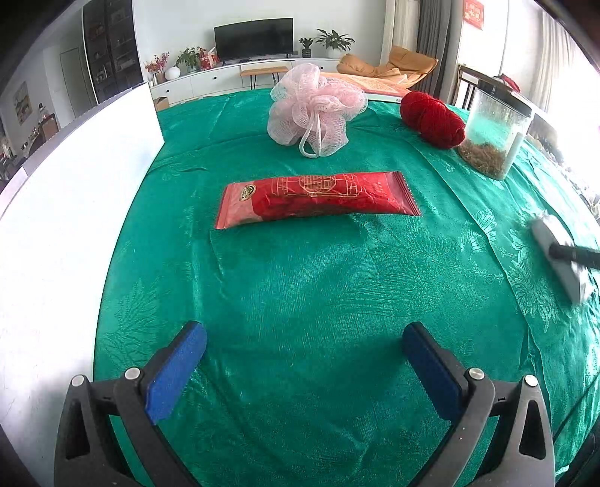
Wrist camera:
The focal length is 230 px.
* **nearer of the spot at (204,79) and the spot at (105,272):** spot at (105,272)
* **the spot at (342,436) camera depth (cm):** 7.8
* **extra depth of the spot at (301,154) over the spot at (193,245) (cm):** 6.6
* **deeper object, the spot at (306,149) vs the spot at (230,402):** spot at (306,149)
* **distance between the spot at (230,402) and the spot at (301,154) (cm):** 20.5
